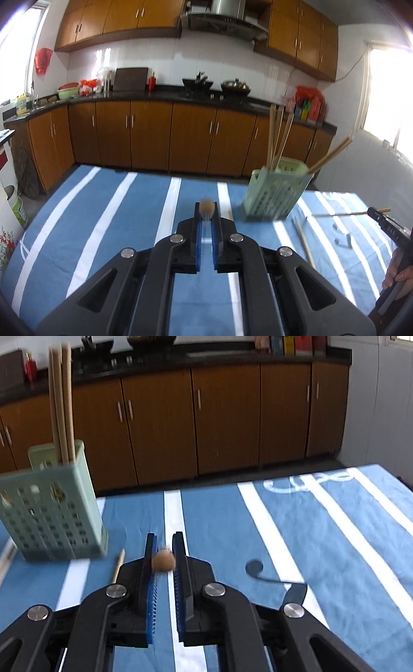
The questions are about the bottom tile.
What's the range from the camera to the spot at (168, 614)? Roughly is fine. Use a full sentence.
From the viewpoint of this photo, the spot at (168, 614) is 25 centimetres away.
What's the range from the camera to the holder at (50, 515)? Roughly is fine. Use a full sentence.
From the viewpoint of this photo, the holder at (50, 515) is 26 centimetres away.
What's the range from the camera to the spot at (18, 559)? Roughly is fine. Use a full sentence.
From the viewpoint of this photo, the spot at (18, 559) is 30 centimetres away.
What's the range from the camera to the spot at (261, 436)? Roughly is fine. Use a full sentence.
From the viewpoint of this photo, the spot at (261, 436) is 158 centimetres away.
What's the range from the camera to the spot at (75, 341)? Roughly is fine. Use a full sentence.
From the viewpoint of this photo, the spot at (75, 341) is 138 centimetres away.
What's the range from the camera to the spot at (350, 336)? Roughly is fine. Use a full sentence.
From the viewpoint of this photo, the spot at (350, 336) is 130 centimetres away.
